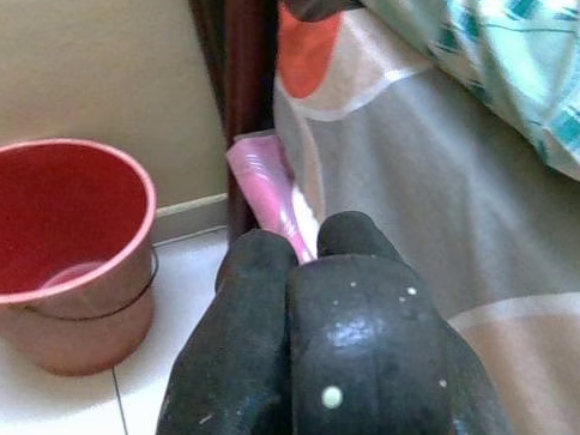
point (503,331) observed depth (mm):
311
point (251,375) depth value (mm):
61
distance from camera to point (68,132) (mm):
703
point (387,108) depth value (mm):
377
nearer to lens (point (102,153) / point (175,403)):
point (175,403)
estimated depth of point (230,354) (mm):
62
